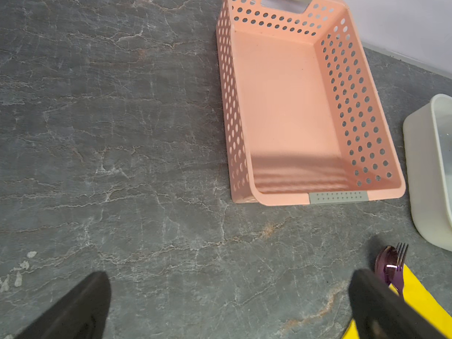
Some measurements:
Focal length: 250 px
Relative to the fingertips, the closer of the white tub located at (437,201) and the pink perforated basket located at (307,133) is the pink perforated basket.
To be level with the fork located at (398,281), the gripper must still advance 6.7 in.
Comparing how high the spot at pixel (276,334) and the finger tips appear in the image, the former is lower.
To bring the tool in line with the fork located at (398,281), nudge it right.
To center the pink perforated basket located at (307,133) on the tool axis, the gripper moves 5.2 in right and 2.8 in down.
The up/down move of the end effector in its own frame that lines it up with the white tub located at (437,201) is 5.6 in down.
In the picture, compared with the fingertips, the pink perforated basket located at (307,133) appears higher.
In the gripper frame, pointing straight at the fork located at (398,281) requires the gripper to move down.
